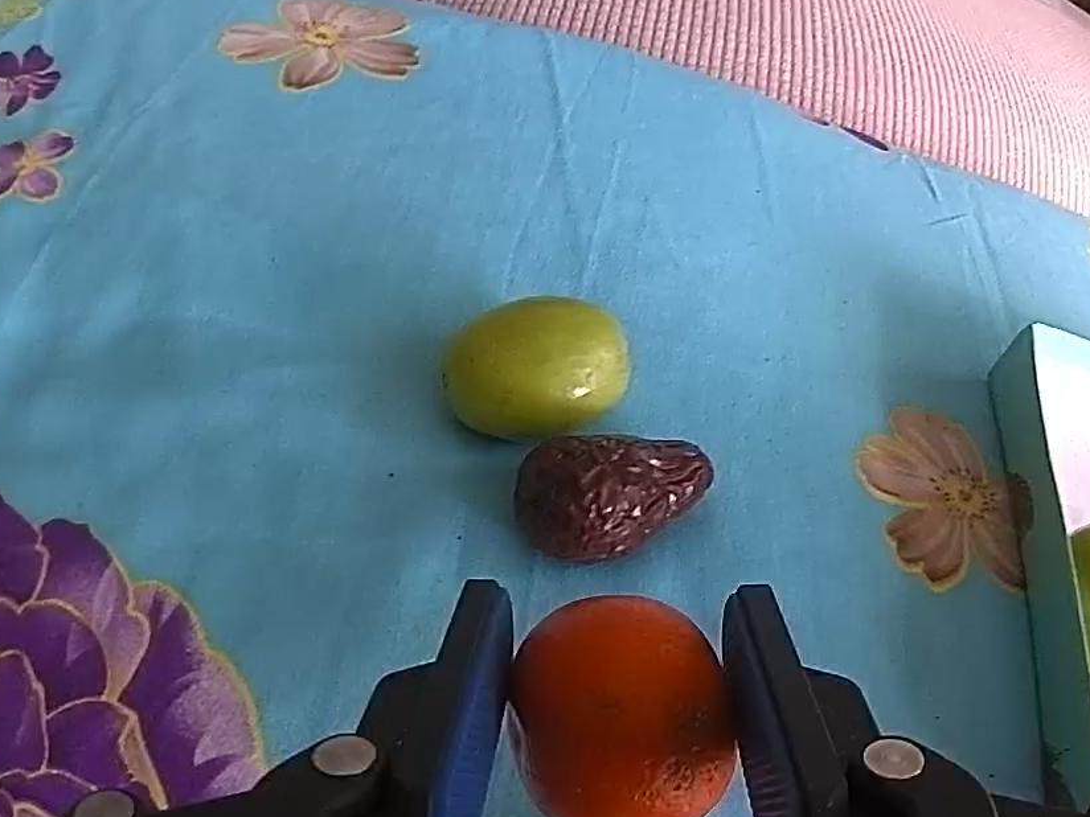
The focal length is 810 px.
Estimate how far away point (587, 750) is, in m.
0.102
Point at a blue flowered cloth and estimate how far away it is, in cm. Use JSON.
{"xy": [1, 451], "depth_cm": 17.1}
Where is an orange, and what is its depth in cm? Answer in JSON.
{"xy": [619, 726], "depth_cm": 10.3}
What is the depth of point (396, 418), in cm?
21.6
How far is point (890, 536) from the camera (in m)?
0.236
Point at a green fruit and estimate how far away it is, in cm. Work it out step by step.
Pixel: (539, 368)
Edge pixels: (443, 368), (628, 368)
Size in pixels = 628 - 443 = 185 px
True size: about 4.9 cm
Depth = focal length * true size / size in pixels = 810 * 4.9 / 185 = 21.5 cm
